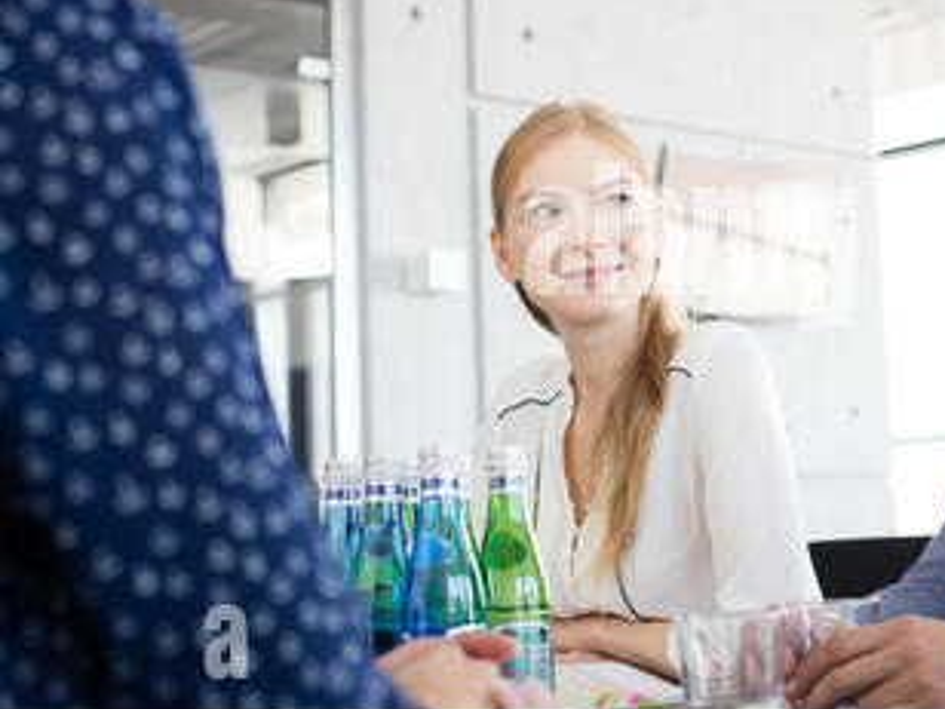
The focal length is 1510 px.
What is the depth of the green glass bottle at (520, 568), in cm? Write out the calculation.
Edges: (503, 449), (526, 682)
Actual span: about 21.7 cm
Span in the image = sqrt((526 - 503)^2 + (682 - 449)^2) = 234 px
Distance = focal length * actual span / span in the image = 1510 * 21.7 / 234 = 140.0 cm
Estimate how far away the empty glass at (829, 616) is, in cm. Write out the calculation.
Edges: (782, 631), (880, 616)
Actual span: about 7.5 cm
Span in the image = sqrt((880 - 782)^2 + (631 - 616)^2) = 99 px
Distance = focal length * actual span / span in the image = 1510 * 7.5 / 99 = 114.4 cm
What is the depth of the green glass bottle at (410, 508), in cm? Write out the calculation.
Edges: (408, 463), (408, 552)
Actual span: about 8.5 cm
Span in the image = 552 - 463 = 89 px
Distance = focal length * actual span / span in the image = 1510 * 8.5 / 89 = 144.2 cm
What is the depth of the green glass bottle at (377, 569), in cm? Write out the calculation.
Edges: (387, 463), (375, 649)
Actual span: about 17.3 cm
Span in the image = sqrt((387 - 375)^2 + (649 - 463)^2) = 186 px
Distance = focal length * actual span / span in the image = 1510 * 17.3 / 186 = 140.4 cm
